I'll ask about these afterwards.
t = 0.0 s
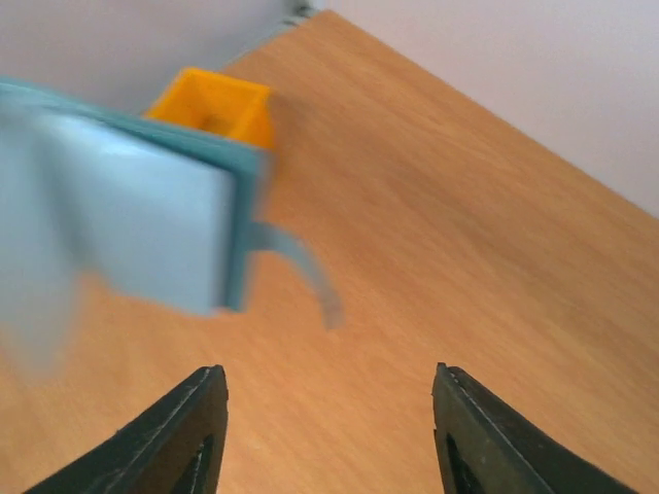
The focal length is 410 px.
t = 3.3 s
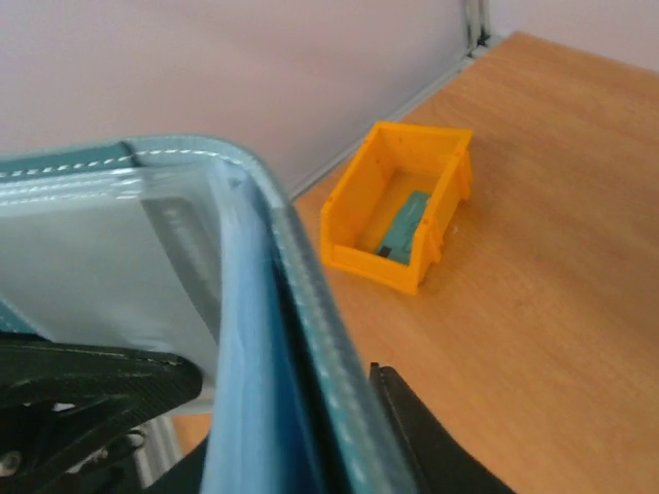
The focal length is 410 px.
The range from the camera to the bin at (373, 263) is 16.7 inches.
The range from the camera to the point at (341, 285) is 18.7 inches.
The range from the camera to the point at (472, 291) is 16.3 inches.
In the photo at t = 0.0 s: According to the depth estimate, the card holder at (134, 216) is 6.3 inches from the camera.
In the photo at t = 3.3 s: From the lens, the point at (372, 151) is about 19.0 inches away.
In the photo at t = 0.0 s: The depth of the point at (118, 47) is 22.3 inches.
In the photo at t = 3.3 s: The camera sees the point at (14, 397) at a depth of 3.9 inches.
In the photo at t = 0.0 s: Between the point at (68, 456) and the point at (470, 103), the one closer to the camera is the point at (68, 456).
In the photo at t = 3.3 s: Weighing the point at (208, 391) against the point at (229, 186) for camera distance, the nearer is the point at (229, 186).
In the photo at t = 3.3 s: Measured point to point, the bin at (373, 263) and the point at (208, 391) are 12.6 inches apart.
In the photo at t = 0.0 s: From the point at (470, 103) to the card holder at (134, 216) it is 20.7 inches.
